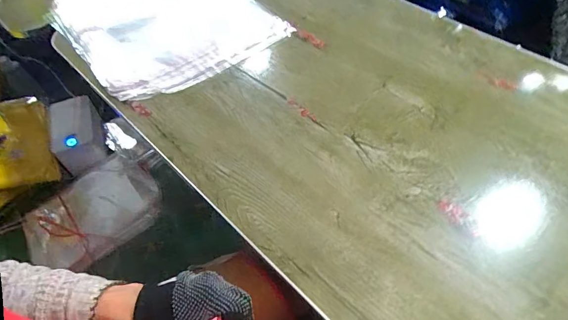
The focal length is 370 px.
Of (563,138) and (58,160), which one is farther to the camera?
(58,160)

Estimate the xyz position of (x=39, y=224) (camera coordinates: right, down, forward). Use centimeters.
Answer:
(-63.7, 16.7, 96.5)

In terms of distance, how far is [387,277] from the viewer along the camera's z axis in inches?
17.71

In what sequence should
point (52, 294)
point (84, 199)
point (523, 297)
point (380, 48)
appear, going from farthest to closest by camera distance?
point (84, 199)
point (380, 48)
point (523, 297)
point (52, 294)

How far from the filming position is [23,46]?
3.008ft

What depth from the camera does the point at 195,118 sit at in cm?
61.4

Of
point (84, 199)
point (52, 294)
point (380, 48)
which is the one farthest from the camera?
point (84, 199)

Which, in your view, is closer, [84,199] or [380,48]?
[380,48]

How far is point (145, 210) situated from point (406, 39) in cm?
79.0

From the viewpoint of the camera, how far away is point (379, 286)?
1.454ft

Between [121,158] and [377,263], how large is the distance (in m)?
0.855

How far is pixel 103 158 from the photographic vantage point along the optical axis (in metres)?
1.070

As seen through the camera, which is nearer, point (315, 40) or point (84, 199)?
point (315, 40)

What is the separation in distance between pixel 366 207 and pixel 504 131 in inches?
10.24

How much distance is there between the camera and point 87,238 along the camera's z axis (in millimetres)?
965

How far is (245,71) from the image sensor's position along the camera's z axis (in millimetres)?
681

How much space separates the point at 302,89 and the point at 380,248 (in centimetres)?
30.5

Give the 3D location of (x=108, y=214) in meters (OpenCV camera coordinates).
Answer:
(-0.491, 0.151, 1.035)

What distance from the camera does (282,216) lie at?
1.665 ft

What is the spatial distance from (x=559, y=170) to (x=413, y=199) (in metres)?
0.212

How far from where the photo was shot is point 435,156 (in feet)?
1.806

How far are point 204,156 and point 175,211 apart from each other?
0.528 m

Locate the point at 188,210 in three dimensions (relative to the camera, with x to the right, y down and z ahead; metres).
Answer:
(-0.269, 0.142, 1.040)
